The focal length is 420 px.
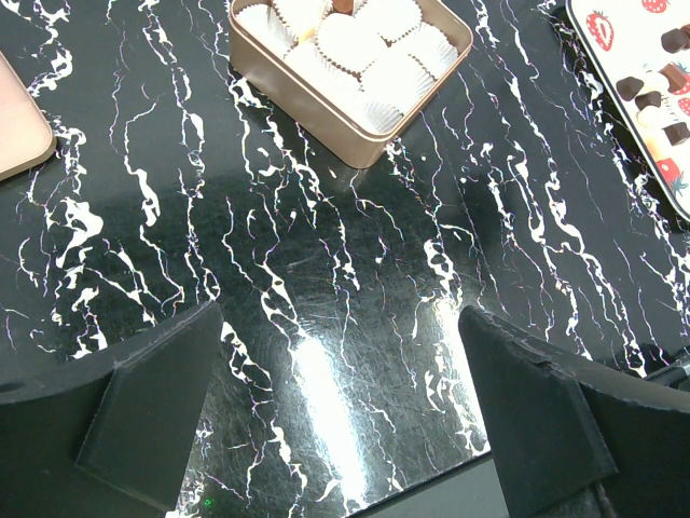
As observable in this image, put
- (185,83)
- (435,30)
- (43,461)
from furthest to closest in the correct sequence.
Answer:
(435,30) > (185,83) > (43,461)

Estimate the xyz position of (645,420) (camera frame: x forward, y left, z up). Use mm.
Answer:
(63, -45, -24)

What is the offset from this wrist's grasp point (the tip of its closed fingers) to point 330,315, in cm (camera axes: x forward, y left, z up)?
(22.5, 1.2, -2.7)

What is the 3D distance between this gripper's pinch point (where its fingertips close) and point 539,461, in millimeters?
76

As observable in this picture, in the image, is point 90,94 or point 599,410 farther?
point 90,94

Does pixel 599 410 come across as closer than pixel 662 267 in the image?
Yes

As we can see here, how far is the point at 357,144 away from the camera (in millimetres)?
379

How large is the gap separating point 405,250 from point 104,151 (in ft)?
0.93

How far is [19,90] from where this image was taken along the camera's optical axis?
347mm

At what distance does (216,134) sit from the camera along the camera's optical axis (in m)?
0.39

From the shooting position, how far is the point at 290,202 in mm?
391

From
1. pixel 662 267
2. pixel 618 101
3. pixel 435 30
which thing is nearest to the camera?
pixel 435 30

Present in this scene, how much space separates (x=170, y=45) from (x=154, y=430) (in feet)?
1.35

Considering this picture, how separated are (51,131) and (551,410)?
0.41 meters

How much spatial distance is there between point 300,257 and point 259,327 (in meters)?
0.07

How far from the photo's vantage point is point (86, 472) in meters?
0.07

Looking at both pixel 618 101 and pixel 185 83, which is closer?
pixel 185 83

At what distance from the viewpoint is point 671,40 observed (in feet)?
1.96

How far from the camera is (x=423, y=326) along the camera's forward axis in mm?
394

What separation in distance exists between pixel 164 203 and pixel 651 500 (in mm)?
371

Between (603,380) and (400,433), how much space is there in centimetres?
30.6

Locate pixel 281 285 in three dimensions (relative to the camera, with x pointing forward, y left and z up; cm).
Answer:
(37.0, 5.7, -2.0)

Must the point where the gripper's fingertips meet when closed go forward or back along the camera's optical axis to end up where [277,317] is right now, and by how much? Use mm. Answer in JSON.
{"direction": "forward", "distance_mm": 212}

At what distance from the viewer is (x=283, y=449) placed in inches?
13.24

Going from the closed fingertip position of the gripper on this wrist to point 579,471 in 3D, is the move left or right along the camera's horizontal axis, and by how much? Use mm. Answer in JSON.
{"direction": "right", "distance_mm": 46}

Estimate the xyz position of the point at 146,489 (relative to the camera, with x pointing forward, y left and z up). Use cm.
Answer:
(9.4, 4.5, -5.1)

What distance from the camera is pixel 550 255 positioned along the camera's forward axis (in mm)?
453
